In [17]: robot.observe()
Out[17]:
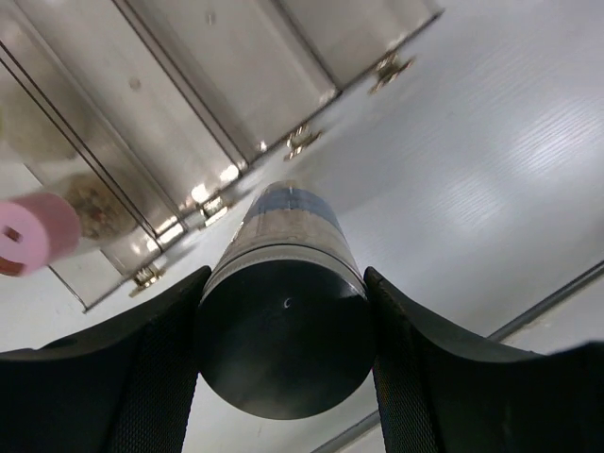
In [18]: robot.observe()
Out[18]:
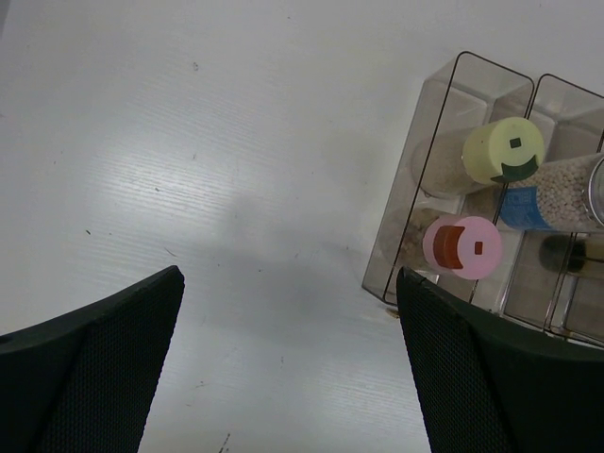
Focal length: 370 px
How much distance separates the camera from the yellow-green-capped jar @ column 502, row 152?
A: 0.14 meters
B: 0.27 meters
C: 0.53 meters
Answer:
B
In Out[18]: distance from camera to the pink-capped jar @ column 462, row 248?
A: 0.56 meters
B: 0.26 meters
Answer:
B
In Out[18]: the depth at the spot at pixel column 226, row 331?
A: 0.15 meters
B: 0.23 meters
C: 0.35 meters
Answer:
C
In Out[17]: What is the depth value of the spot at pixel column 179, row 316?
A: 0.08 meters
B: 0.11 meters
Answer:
B
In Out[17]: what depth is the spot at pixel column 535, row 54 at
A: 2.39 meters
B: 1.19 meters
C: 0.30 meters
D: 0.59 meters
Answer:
C
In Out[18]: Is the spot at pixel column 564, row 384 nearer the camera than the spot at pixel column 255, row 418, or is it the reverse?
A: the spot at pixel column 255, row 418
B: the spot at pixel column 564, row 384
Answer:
B
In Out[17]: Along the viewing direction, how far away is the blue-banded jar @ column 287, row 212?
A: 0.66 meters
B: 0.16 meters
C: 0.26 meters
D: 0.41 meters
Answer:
B
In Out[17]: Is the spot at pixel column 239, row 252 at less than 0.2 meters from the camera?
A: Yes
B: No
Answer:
A
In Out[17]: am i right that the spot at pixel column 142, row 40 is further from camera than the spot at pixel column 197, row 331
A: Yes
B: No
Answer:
A
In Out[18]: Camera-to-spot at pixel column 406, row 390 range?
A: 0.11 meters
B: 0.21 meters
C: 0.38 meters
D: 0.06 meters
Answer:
C
